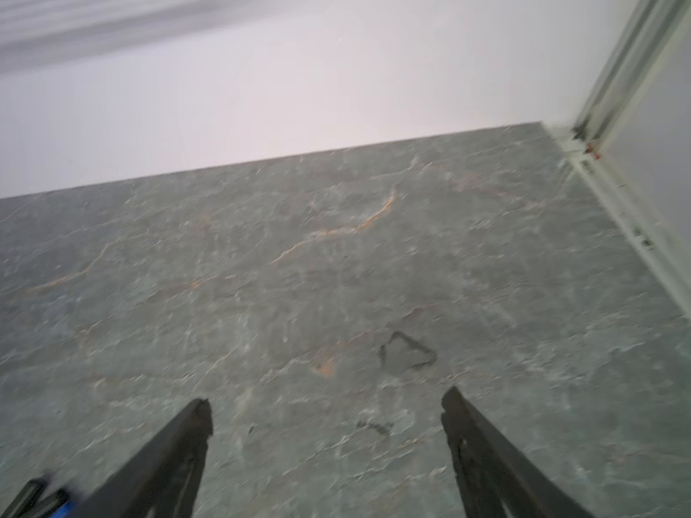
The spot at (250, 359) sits 27.5 cm from the camera.
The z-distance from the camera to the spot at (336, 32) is 32.9 cm.
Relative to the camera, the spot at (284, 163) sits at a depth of 43.1 cm.
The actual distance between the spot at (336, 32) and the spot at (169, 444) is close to 38.9 cm.
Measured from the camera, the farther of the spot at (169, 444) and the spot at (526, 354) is the spot at (526, 354).
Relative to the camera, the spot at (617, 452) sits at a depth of 21.6 cm.
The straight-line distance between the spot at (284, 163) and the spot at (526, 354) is 36.5 cm.
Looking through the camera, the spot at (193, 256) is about 35.2 cm away.
